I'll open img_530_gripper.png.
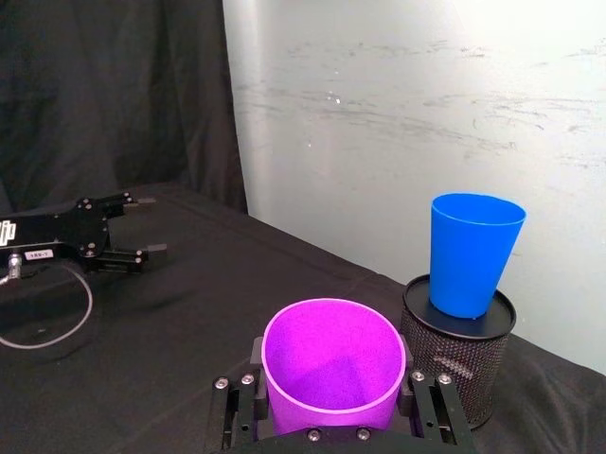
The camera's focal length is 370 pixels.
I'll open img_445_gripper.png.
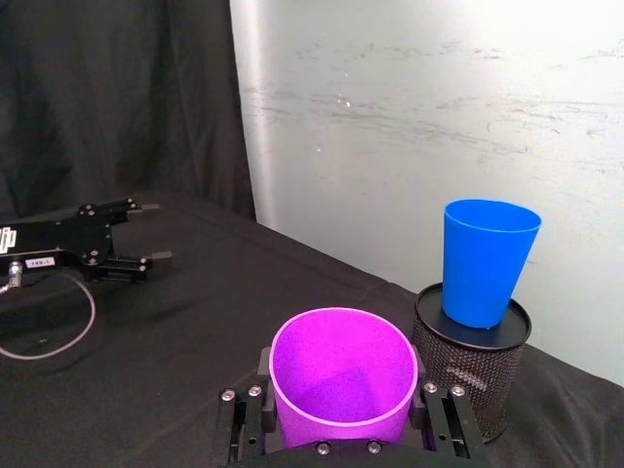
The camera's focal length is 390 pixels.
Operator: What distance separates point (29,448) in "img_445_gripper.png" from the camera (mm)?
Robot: Around 294 mm.
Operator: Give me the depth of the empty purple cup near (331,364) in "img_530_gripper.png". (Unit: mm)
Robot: Around 165 mm.
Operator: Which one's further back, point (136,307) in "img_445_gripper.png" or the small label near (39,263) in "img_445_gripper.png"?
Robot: Point (136,307) in "img_445_gripper.png".
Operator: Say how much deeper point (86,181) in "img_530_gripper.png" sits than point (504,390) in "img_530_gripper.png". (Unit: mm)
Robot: Around 474 mm.
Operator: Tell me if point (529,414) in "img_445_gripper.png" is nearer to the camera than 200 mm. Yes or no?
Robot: No.
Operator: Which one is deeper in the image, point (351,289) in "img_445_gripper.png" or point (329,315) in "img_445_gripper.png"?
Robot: Point (351,289) in "img_445_gripper.png".
